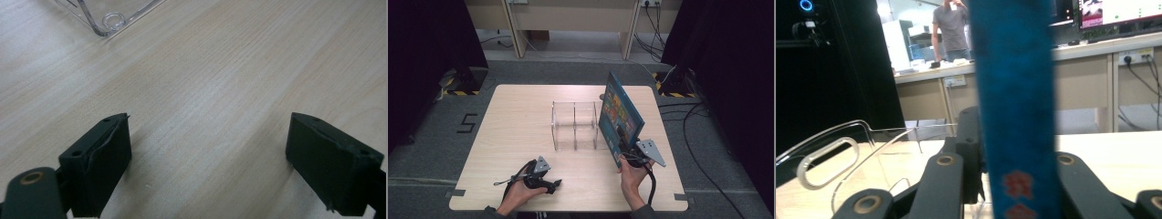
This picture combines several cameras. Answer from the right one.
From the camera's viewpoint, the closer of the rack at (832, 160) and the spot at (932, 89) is the rack at (832, 160).
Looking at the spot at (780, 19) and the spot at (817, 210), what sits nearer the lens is the spot at (817, 210).
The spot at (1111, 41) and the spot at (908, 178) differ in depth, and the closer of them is the spot at (908, 178).
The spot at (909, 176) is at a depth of two hundred eighty-five millimetres.
